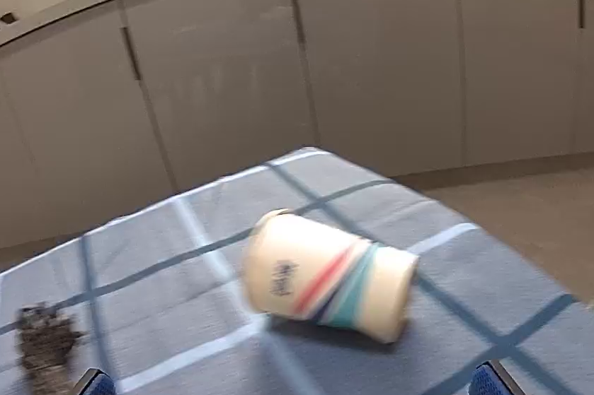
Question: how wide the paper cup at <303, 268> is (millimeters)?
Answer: 54 mm.

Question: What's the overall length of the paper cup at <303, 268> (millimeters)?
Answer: 92 mm.

